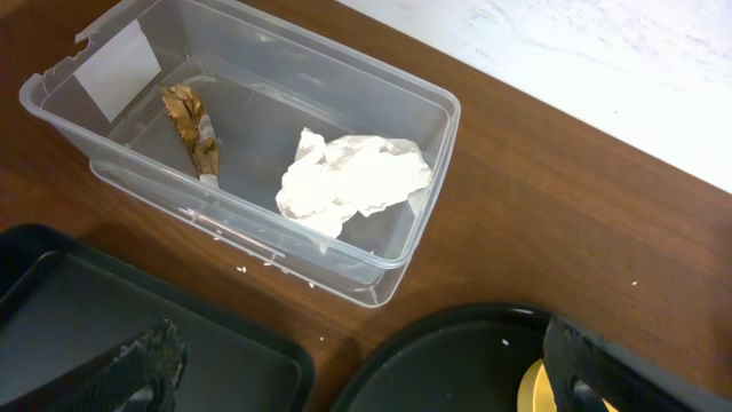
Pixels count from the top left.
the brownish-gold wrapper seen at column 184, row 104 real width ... 0.033 m.
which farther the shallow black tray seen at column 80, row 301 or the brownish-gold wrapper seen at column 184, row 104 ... The brownish-gold wrapper.
